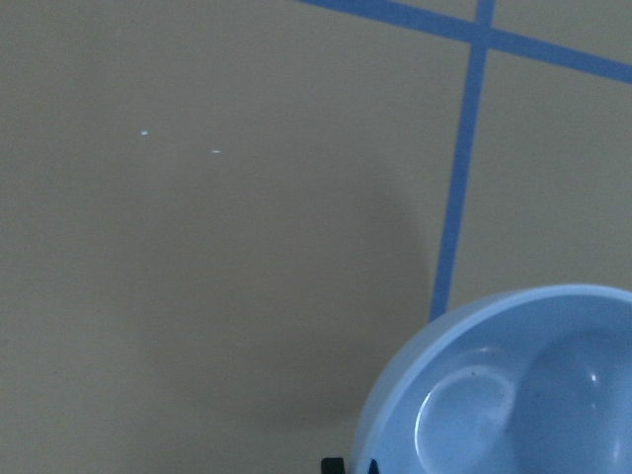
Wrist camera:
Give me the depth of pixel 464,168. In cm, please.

23 centimeters.

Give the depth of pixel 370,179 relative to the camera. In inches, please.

9 inches.

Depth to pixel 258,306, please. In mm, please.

210 millimeters.

